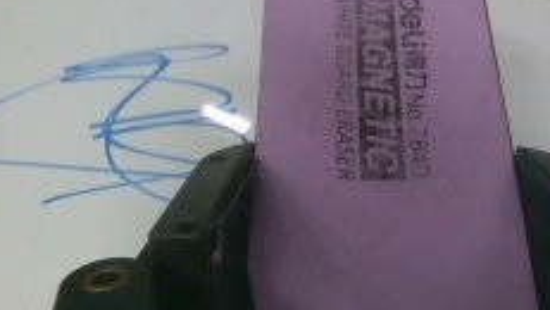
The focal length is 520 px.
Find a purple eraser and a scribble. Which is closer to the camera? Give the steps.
Purple eraser: at (391, 273), depth ≈ 8.8 cm
Scribble: at (139, 70), depth ≈ 19.4 cm
Comparison: 8.8 < 19.4
Closer to the camera: purple eraser
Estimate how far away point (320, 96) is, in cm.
10.3
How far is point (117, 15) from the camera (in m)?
0.209
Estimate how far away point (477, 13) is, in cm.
11.5
